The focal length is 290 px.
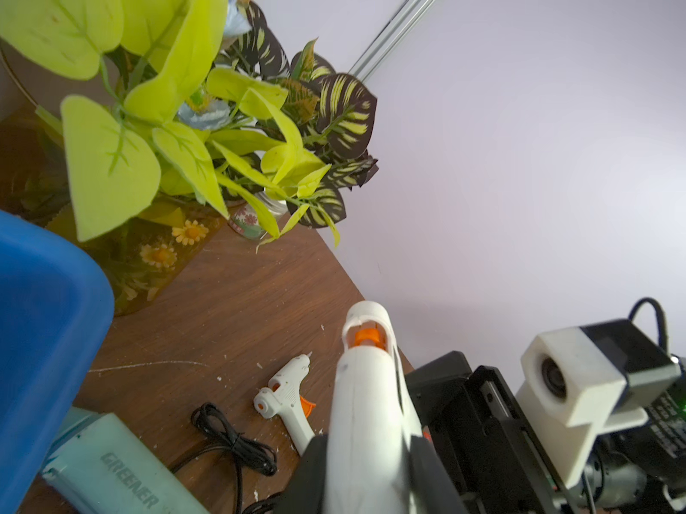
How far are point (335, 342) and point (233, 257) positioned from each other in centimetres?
21.8

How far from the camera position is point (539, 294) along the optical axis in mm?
601

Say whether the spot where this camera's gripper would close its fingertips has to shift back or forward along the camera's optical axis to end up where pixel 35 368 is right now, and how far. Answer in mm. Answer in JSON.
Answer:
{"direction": "forward", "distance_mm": 47}

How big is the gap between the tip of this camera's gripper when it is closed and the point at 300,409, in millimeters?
292

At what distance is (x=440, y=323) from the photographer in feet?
2.279

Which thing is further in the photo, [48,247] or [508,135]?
[508,135]

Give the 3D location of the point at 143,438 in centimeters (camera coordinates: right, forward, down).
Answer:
(-16.6, 24.2, 14.2)

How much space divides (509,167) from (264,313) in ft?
1.810

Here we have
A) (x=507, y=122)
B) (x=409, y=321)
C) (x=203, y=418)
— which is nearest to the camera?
(x=203, y=418)

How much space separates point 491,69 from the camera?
0.584 m

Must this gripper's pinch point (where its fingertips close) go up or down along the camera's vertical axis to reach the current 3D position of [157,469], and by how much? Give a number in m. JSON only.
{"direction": "down", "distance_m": 0.079}

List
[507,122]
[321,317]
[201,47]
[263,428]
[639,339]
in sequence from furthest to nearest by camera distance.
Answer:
[507,122] → [321,317] → [263,428] → [201,47] → [639,339]

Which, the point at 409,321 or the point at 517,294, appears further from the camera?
the point at 409,321

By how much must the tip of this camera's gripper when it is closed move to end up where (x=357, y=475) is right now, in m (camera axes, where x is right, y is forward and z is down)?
(-0.003, -0.032, -0.013)

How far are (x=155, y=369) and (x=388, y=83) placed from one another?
0.662 metres

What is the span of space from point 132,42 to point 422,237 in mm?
618

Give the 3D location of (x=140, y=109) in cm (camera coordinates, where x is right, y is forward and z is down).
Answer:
(-9.1, 14.3, -6.2)

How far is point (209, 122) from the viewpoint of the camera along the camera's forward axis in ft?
0.622

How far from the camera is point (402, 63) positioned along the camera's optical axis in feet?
2.123

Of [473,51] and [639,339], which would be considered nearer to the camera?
[639,339]

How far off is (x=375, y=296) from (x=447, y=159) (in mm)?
350

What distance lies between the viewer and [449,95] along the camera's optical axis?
0.620m

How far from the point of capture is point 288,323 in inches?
17.81

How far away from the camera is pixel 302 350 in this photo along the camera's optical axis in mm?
441

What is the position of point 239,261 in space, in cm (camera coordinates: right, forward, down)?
(-15.5, 45.2, 1.0)

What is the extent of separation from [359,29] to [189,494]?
74.6 cm

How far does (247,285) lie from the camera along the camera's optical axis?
0.435 metres
